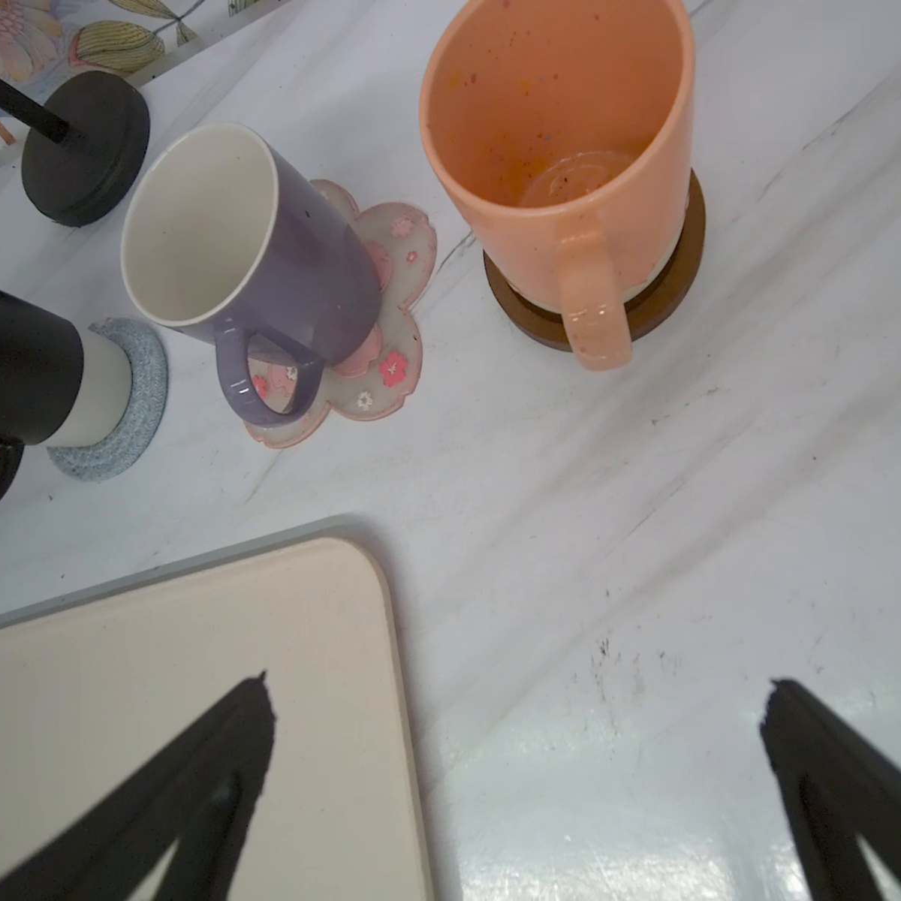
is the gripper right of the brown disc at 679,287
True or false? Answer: false
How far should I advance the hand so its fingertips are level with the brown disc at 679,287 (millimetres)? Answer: The brown disc at 679,287: 170 millimetres.
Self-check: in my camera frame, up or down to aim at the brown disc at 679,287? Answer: That's a move up.
